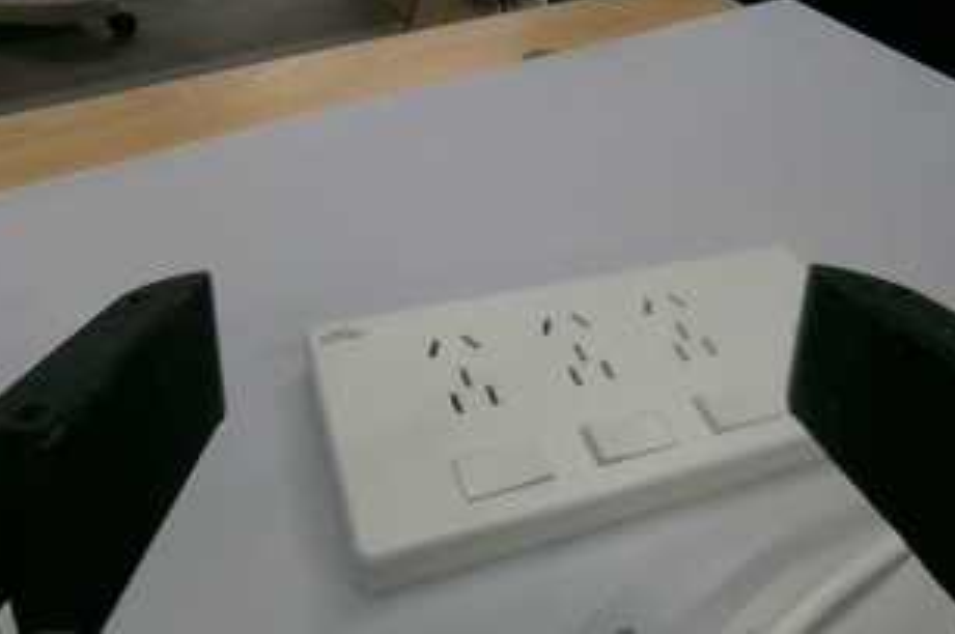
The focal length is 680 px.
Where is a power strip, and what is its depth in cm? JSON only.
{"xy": [539, 411], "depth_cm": 22.1}
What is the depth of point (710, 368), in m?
0.242
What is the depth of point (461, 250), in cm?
31.1
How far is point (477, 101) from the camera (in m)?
0.405
